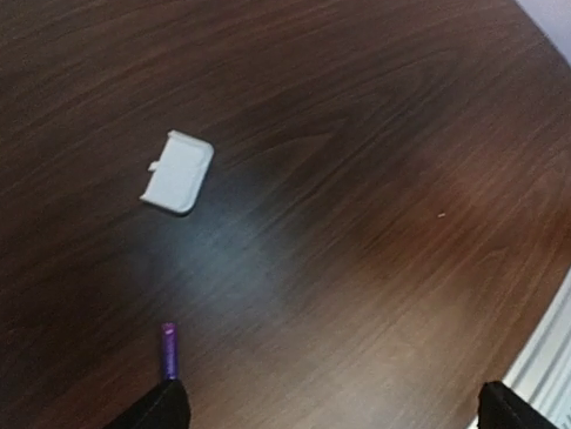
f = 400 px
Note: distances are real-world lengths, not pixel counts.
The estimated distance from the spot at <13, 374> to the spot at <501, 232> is 42.8cm.
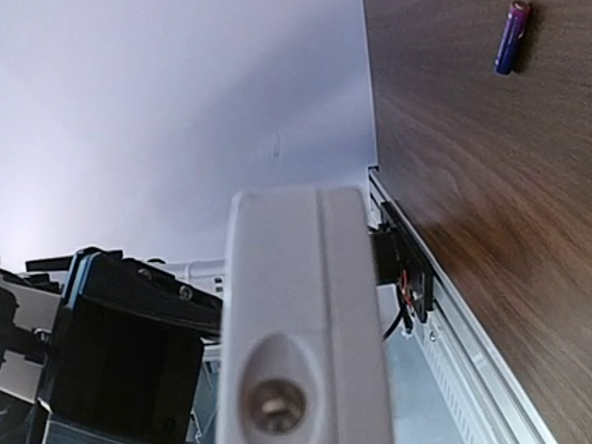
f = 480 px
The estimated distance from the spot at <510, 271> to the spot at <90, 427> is 24.5cm.
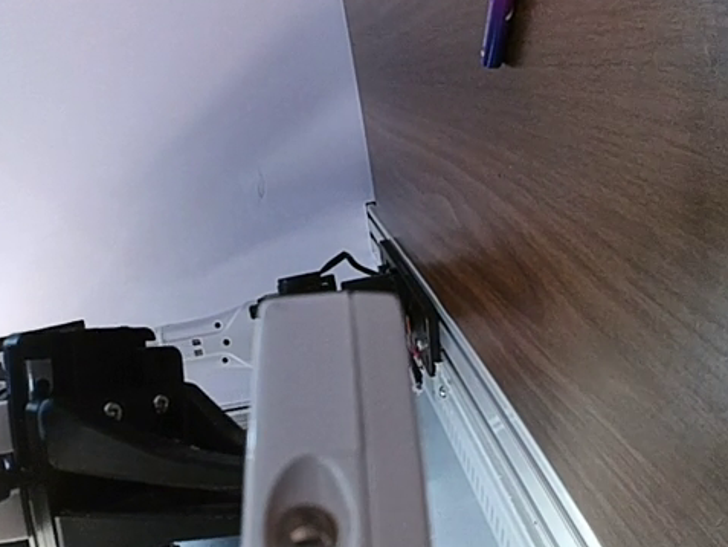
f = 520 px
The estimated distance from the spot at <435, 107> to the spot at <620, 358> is 20.9cm.
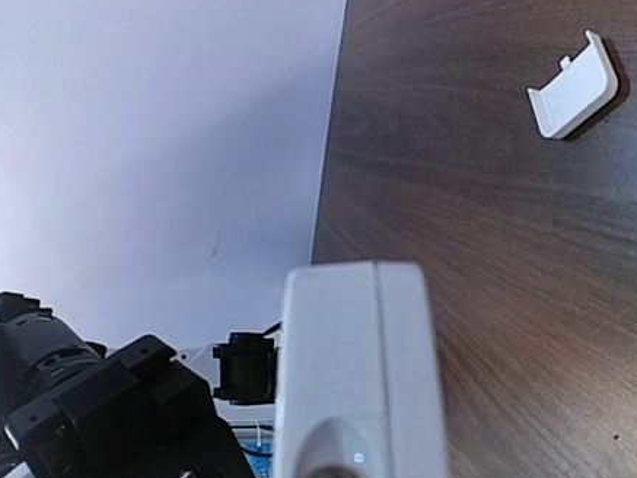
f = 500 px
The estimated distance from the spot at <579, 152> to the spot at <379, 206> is 27.8cm.
